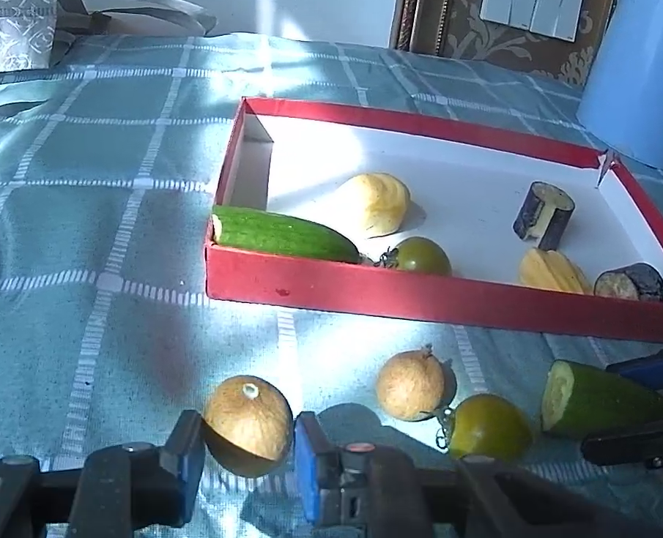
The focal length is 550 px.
Relative to the camera, point (225,337) sits at a depth of 24.8 cm.
Looking through the camera, point (53,299) is about 24.0 cm away.
By my estimate, point (454,495) is 9.0 cm from the camera.
distance from point (427,157) to point (53,299) is roughly 29.3 cm
